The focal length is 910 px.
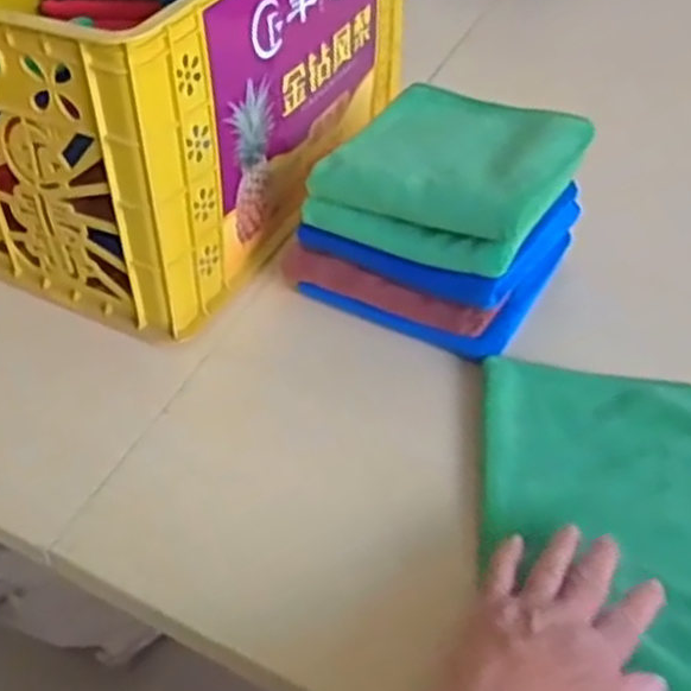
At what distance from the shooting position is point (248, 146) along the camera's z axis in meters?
0.744

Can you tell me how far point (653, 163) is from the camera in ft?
3.934

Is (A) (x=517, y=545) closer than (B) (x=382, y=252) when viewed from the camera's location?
Yes

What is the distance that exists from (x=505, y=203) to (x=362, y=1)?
0.336m

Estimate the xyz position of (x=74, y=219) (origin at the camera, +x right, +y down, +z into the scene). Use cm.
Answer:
(-22.3, -10.3, 71.7)

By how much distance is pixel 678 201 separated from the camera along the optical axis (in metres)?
1.151

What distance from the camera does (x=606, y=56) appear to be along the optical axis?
1.258 metres

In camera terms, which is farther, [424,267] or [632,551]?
[424,267]

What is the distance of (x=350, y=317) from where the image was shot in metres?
0.780

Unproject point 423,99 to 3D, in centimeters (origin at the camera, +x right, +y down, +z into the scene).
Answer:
(6.7, -21.8, 79.1)

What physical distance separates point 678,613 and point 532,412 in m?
0.153

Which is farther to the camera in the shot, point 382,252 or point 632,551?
point 382,252

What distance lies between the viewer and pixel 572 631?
0.525 meters

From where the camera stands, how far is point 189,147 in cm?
66.8

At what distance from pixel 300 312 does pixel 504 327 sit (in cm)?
16.5

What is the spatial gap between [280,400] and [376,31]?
17.23 inches

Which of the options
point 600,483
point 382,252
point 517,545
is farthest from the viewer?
point 382,252

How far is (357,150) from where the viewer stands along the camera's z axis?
733 millimetres

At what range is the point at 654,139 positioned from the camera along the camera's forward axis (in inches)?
47.50

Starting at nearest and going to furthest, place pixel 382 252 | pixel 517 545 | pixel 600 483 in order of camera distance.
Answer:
pixel 517 545 < pixel 600 483 < pixel 382 252

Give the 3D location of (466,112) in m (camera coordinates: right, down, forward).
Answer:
(0.102, -0.203, 0.783)

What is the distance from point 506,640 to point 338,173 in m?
0.344

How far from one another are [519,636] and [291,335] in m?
0.316
